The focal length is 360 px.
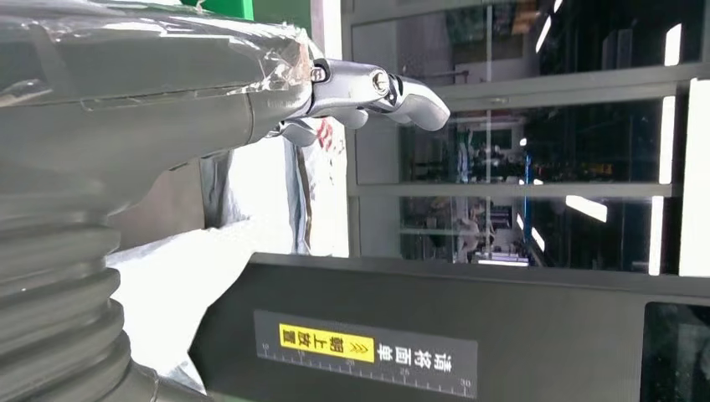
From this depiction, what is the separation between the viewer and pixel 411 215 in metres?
3.620

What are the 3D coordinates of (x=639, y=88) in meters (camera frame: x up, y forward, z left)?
(0.616, 1.897, -1.510)

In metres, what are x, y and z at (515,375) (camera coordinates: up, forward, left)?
(-0.129, 0.267, -0.119)

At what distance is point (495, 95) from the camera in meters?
2.194

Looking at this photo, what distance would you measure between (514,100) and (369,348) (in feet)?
7.277

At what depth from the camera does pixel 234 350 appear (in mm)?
366

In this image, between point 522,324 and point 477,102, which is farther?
point 477,102

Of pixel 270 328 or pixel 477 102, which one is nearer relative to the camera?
pixel 270 328

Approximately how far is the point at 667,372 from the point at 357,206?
264.5cm

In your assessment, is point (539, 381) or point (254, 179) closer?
point (539, 381)

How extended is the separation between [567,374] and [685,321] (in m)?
0.080

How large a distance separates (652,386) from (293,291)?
27.4 cm

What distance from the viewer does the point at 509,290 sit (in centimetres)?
26.1

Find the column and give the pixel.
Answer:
(333, 20)

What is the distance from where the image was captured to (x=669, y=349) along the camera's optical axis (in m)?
0.230

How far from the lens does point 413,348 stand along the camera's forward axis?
0.294 meters

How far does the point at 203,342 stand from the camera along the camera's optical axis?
1.246ft

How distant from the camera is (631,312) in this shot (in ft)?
0.768
